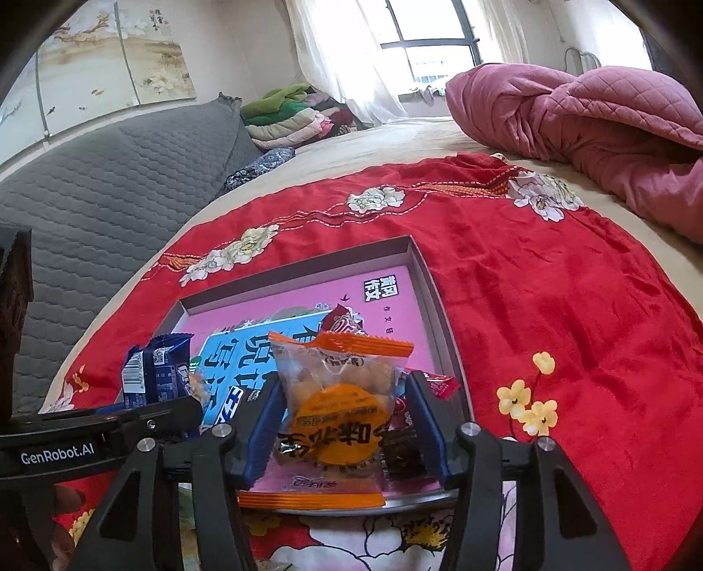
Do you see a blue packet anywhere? yes
